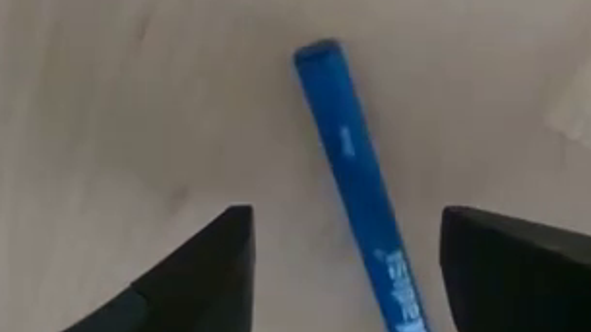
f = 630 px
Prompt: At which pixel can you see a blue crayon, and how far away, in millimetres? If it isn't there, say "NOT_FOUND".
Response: 373,245, 115 millimetres

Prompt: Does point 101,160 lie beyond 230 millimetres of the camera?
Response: nope

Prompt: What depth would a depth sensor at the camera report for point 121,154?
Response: 110 millimetres

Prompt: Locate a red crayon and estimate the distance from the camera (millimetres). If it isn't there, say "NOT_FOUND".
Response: NOT_FOUND

